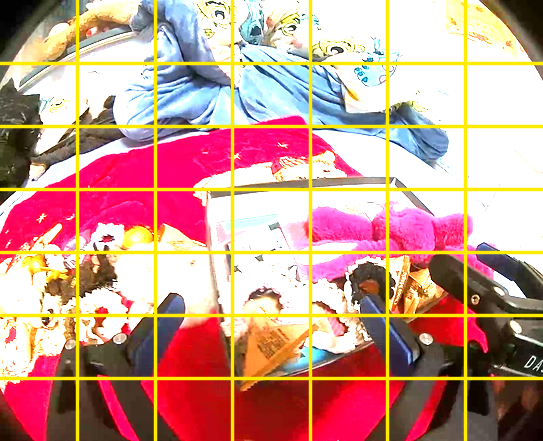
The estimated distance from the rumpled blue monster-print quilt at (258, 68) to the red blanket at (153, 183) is 51.1 centimetres.
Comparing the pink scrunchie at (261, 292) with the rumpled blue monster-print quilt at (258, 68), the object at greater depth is the rumpled blue monster-print quilt.
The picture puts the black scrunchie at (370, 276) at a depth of 16.3 centimetres.
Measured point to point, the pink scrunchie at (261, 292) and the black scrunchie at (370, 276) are 9.4 centimetres apart.
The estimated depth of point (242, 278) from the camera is 15.2 centimetres.
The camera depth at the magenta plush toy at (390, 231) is 17.7 centimetres.
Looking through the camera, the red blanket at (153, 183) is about 30.5 centimetres away.
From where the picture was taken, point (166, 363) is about 12.8 centimetres away.
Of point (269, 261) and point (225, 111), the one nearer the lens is point (269, 261).
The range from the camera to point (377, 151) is 52.0 centimetres.
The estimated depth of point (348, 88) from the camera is 51.9 centimetres.
